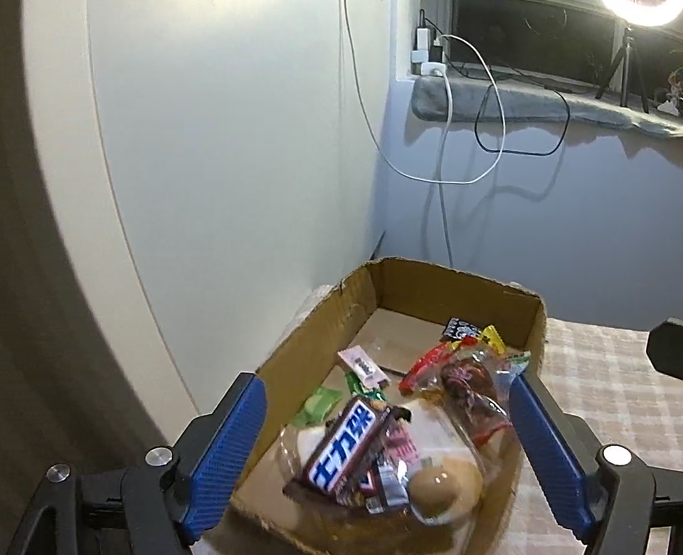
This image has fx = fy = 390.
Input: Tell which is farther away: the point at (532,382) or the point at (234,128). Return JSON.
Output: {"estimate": "point at (234,128)"}
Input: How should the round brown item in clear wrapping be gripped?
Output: Grip it gently, since squeezing hard could crush it or tear the wrapping.
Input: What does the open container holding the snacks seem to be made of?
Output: It seems to be made of brown cardboard.
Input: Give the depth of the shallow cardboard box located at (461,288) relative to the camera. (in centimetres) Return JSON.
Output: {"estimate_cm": 34.0}
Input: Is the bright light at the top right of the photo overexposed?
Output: Yes, it is so bright that it shows up as plain glowing white.
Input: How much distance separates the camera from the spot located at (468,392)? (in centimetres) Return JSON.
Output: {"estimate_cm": 23.3}
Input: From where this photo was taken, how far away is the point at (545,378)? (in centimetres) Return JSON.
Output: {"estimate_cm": 30.0}
